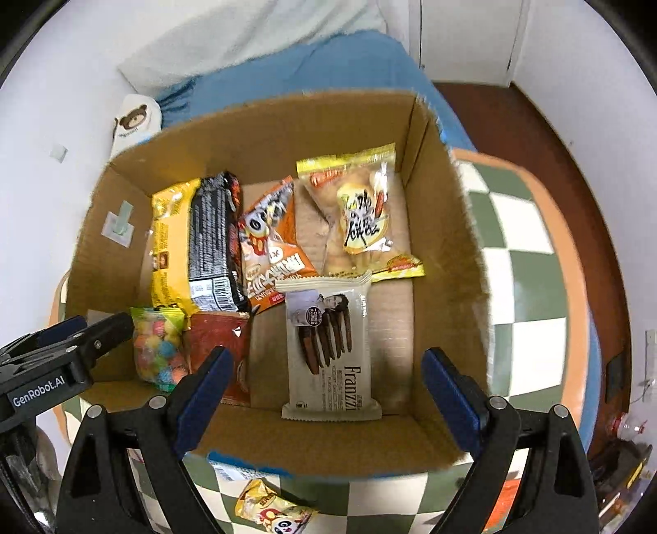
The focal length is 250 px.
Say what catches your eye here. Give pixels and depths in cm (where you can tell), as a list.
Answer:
- cardboard box [267, 127]: 19.9 cm
- black pack [212, 242]: 22.8 cm
- white Franzzi cookie pack [331, 349]: 19.2 cm
- red packet [213, 330]: 22.4 cm
- small yellow panda snack [271, 509]
- yellow bun pack [361, 214]: 21.2 cm

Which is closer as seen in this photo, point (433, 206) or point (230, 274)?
point (433, 206)

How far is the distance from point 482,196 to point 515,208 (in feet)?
0.167

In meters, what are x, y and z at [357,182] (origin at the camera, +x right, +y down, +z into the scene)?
(0.027, -0.086, 0.213)

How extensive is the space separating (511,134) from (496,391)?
186.6 cm

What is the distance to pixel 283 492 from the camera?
0.206 metres

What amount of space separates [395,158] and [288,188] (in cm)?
11.4

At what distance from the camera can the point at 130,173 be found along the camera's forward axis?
22.4 centimetres

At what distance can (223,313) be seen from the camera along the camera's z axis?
22.9 cm

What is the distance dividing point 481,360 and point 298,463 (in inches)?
4.54

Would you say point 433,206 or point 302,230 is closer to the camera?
point 433,206

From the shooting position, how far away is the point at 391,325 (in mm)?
225

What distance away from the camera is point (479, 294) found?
12.2cm

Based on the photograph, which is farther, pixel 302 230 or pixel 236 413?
pixel 302 230

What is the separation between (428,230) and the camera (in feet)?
0.621

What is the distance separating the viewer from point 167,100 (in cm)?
99.7

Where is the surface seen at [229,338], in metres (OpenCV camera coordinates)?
(-0.092, 0.057, 0.221)

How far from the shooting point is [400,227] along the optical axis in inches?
9.64
